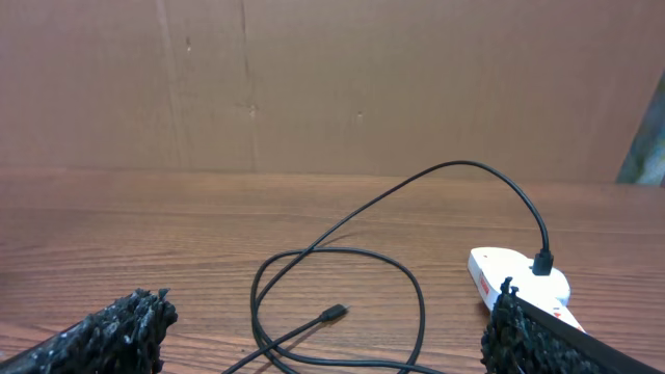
Checking: how far is the point at 526,36 from my camera right now in millimetres? Answer in JSON.

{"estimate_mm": 518}

From the viewpoint of this shot, is the point at 204,340 under 150 mm away? Answer in JSON.

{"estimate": false}

Which is farther away in this picture, the point at 67,34 or the point at 405,303? Answer in JSON.

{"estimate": "point at 67,34"}

